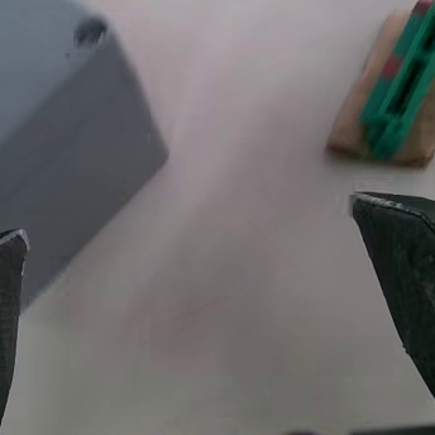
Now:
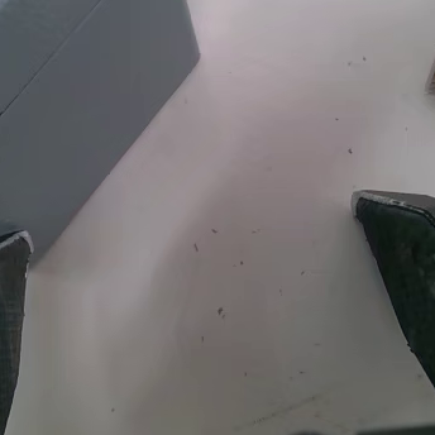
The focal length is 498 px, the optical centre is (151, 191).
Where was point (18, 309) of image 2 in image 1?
on the gripper
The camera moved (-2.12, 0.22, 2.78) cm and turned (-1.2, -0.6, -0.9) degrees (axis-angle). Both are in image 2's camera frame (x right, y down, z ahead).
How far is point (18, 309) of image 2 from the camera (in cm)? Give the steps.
Match in image 1: it moves with the camera, so can't triangulate
Depth ~ 9.0 cm
